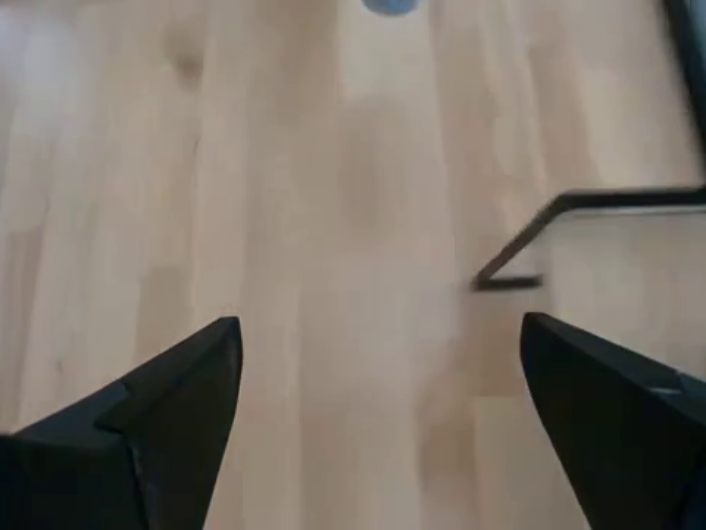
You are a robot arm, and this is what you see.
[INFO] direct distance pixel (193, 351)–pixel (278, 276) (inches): 13
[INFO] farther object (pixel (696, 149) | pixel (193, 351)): pixel (696, 149)
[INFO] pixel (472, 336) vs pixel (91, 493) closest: pixel (91, 493)
